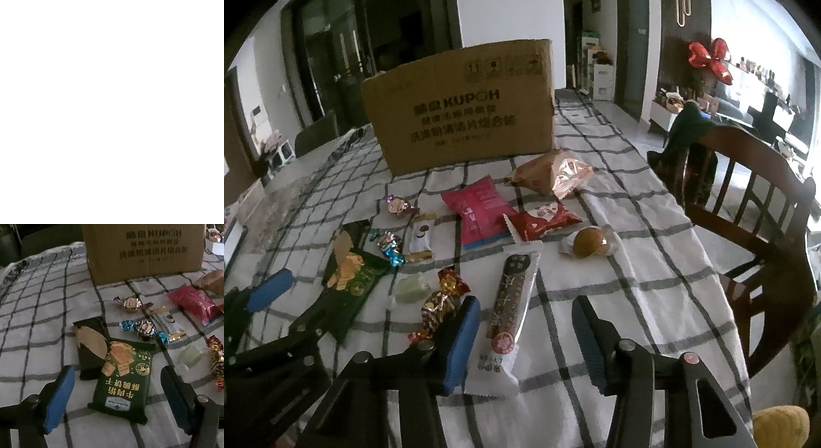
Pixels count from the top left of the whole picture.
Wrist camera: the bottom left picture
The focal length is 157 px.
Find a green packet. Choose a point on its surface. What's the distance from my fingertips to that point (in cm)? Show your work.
Where the fingertips would meet: at (116, 368), depth ≈ 13.1 cm
Green packet: at (124, 378), depth ≈ 13.5 cm
Forward = object depth - fingertip depth = 13.5 - 13.1 = 0.4 cm
Right of the fingertips ≈ 0.7 cm
Down from the fingertips ≈ 1.1 cm
Total distance = sqrt(forward^2 + right^2 + down^2) = sqrt(0.4^2 + 0.7^2 + 1.1^2) = 1.4 cm
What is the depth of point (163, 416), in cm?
11.8
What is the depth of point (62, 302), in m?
0.263
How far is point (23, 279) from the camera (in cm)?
39.8
